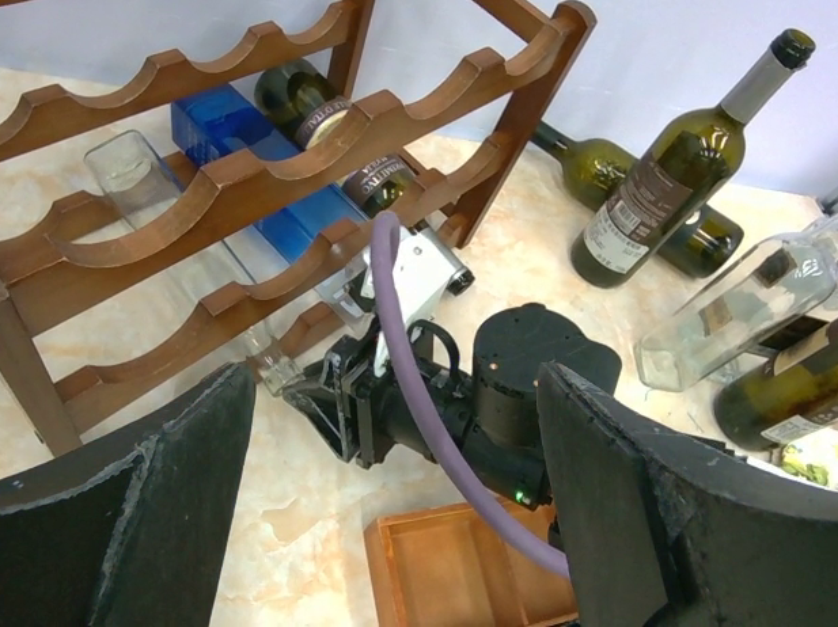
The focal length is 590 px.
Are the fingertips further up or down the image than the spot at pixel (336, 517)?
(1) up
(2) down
1

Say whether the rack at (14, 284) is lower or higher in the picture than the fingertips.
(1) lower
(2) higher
2

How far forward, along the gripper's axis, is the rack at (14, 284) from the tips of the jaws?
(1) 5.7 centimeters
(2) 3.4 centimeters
1

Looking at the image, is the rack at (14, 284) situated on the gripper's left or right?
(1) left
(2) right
1

